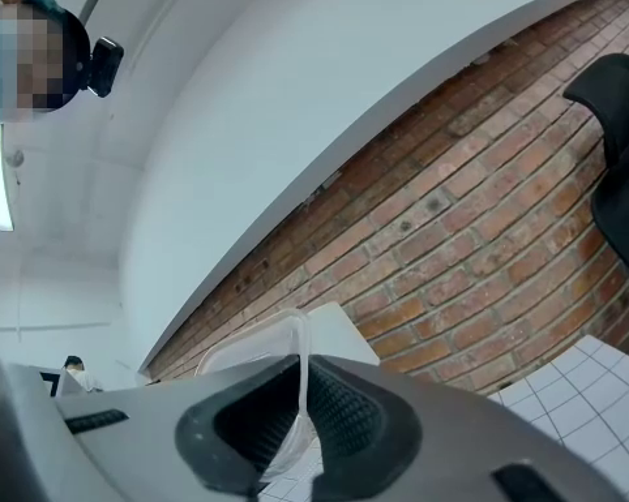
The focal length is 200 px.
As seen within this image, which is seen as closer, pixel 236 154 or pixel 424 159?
pixel 424 159

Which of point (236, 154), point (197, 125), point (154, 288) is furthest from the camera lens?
point (154, 288)

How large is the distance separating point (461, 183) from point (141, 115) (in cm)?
227.5

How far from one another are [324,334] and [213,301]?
0.717m

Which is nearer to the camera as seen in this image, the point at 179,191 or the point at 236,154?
the point at 236,154

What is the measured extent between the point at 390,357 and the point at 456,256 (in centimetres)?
29.7

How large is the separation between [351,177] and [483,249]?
0.385 meters

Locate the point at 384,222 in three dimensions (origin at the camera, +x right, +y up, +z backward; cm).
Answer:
(18.1, 7.5, -49.8)

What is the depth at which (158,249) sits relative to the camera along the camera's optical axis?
101.4 centimetres

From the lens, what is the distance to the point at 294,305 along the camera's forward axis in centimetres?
62.7

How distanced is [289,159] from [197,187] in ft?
1.730

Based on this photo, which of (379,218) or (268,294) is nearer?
(379,218)

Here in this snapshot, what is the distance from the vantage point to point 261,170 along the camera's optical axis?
0.554 m

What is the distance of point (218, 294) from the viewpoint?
863 mm

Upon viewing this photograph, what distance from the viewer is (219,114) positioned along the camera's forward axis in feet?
2.449

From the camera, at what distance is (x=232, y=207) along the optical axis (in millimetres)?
614

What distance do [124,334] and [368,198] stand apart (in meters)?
3.182

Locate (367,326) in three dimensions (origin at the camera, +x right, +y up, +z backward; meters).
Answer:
(0.142, -0.200, -0.497)

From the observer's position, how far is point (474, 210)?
0.386 m

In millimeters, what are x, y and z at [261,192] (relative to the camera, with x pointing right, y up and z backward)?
(-150, 170, -544)

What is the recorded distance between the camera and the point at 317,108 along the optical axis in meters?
0.464

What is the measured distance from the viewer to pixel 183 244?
0.811 meters

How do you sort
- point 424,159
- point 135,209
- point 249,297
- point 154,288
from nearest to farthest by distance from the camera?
point 424,159 < point 249,297 < point 154,288 < point 135,209
